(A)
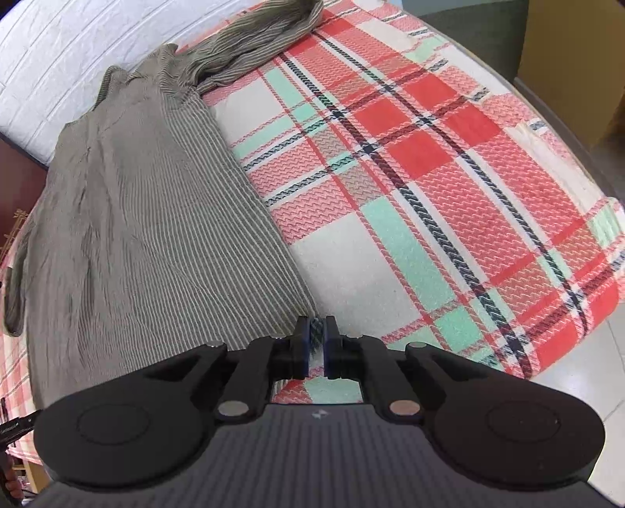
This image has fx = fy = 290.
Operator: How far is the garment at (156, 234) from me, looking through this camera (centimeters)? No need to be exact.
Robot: 23 centimetres
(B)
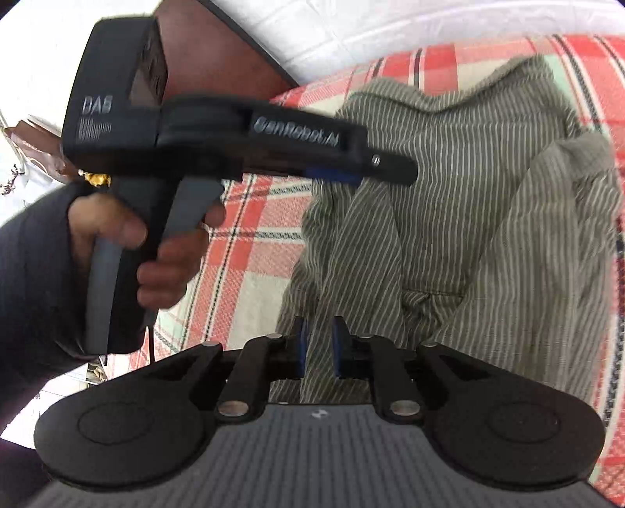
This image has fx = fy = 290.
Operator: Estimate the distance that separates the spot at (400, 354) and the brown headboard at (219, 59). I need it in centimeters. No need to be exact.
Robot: 44 centimetres
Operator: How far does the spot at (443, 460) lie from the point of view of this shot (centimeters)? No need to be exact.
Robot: 4 centimetres
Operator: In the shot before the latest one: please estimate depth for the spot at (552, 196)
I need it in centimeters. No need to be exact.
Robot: 13 centimetres
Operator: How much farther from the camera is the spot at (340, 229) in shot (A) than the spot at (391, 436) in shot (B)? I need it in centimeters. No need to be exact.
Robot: 13 centimetres
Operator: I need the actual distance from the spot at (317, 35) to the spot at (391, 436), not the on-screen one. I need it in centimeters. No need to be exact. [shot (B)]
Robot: 39 centimetres
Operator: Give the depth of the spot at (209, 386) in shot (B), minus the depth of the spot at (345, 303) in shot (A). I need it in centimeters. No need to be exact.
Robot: -9 centimetres
